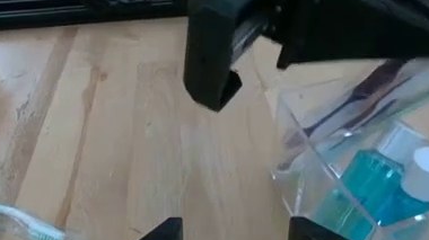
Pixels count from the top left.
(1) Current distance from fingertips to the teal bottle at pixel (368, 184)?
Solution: About 144 mm
